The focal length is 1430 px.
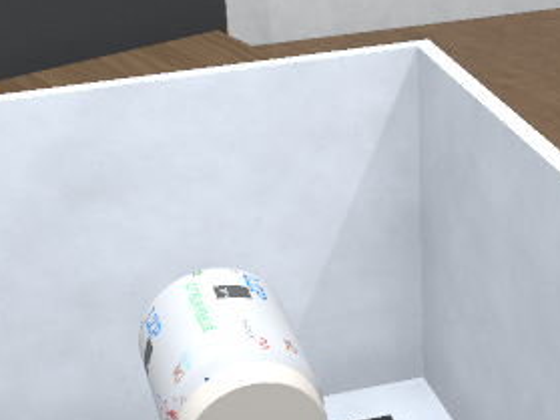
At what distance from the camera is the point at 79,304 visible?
0.817 metres

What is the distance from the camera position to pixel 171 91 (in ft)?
2.558

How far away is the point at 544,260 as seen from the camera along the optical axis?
2.195ft

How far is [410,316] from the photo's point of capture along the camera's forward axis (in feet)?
2.873
